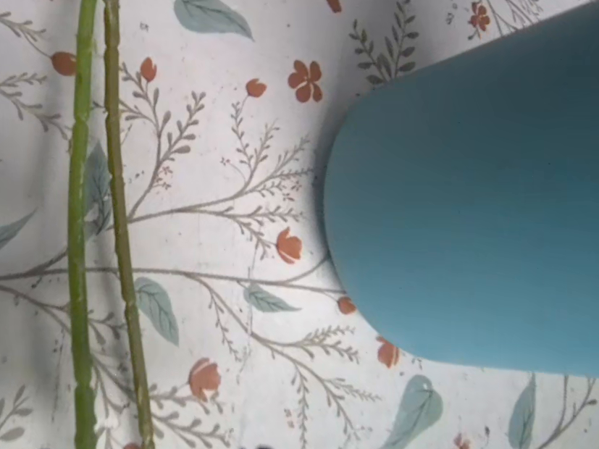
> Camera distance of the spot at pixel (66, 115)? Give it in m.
roughly 0.138 meters
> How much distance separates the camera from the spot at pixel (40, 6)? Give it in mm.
roughly 135 millimeters
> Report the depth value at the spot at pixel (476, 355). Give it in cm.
roughly 17.5 centimeters
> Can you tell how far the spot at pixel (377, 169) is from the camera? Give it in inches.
roughly 6.5 inches
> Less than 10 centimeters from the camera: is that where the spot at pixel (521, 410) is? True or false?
false
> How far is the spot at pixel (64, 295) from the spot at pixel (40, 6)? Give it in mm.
roughly 86 millimeters
